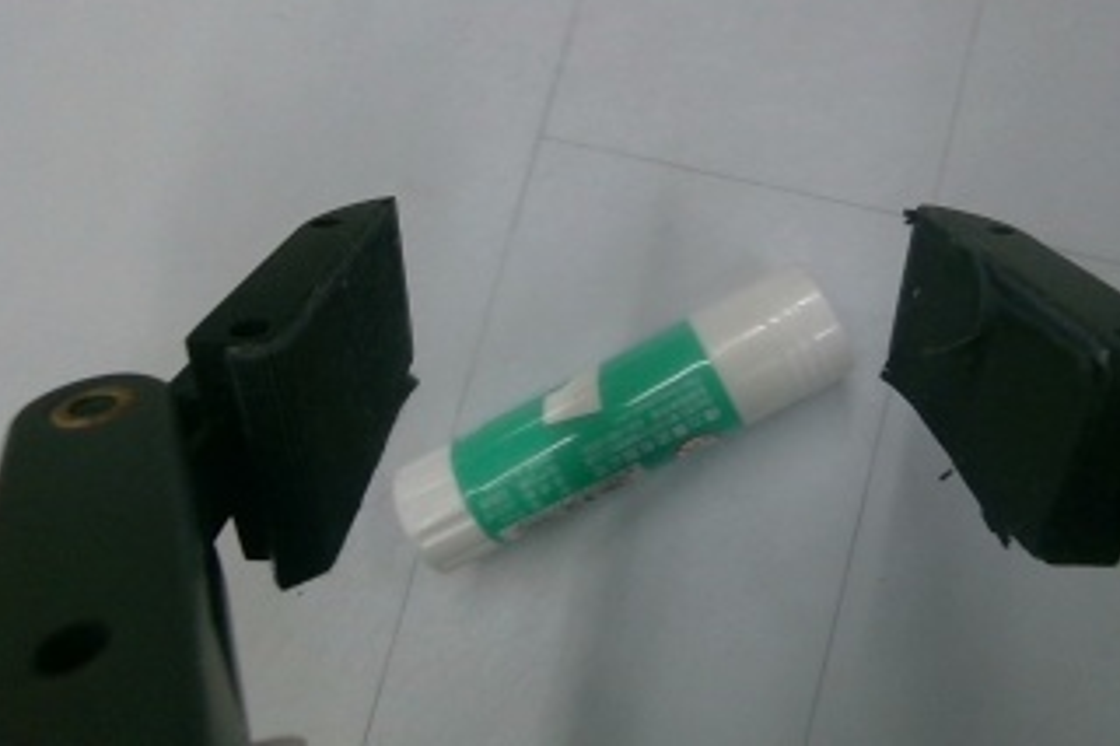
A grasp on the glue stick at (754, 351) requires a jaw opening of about 2 centimeters.
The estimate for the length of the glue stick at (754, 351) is 9 centimeters.
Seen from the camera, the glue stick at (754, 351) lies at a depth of 15 centimeters.
